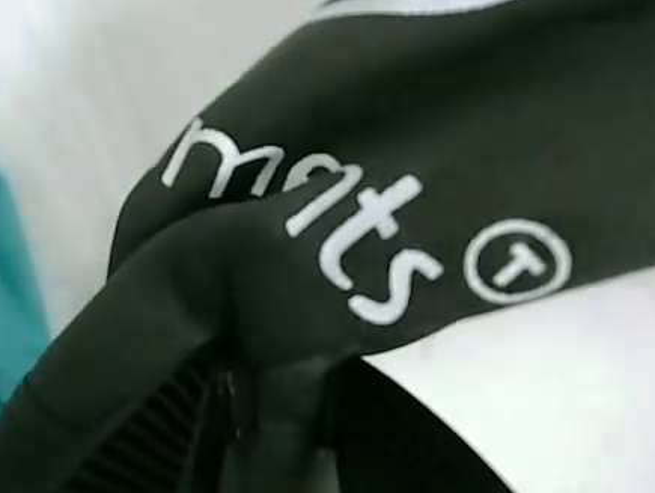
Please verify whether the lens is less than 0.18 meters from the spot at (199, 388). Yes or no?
yes
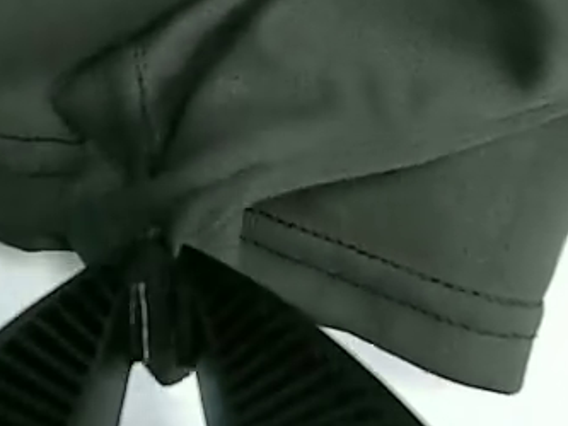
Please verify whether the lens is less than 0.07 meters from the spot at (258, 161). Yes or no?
no
